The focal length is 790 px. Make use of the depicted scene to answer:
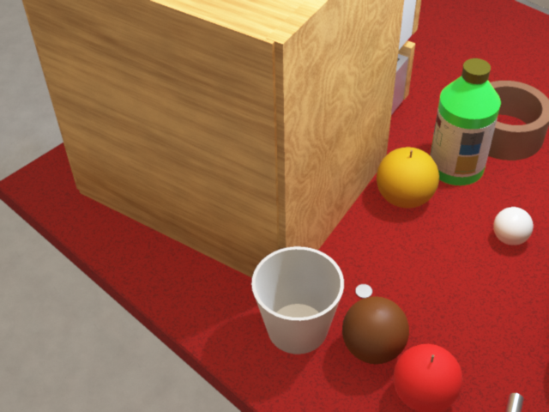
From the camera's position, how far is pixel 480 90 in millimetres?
885

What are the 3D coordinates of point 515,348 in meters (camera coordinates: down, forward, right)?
(0.146, 0.811, 0.248)

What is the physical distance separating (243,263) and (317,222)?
93 mm

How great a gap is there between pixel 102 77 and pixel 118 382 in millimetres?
1180

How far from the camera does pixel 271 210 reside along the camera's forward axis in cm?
77.6

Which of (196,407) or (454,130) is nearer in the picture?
(454,130)

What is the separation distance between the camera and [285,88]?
66.2 centimetres

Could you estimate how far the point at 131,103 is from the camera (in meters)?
0.788

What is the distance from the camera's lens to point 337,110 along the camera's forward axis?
787 millimetres

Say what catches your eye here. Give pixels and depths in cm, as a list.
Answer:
- coin (364, 291): 86.2 cm
- bottle (465, 124): 90.0 cm

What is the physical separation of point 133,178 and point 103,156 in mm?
43

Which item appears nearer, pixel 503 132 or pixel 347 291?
pixel 347 291

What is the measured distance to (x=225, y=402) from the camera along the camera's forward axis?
1.782m

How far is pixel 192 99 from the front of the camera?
2.395 feet

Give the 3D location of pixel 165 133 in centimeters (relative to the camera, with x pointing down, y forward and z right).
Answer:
(-7.2, 79.0, -10.9)

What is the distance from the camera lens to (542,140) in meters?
0.999

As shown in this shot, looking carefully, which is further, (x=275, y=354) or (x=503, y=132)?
(x=503, y=132)

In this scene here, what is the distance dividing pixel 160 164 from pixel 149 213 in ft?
0.325
